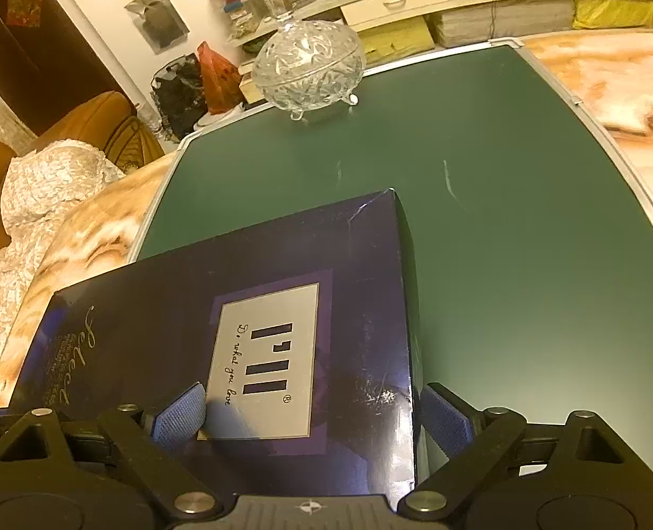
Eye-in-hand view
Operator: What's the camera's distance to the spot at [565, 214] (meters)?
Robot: Maybe 0.273 m.
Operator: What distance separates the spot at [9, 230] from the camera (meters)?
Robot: 1.171 m, roughly.
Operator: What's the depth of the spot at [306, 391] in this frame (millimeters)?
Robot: It's roughly 125 mm from the lens.
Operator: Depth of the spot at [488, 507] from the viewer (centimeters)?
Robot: 5.1 cm or so.
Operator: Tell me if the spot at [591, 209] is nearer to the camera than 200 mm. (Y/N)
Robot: N.
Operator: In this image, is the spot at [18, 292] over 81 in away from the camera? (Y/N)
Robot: N.
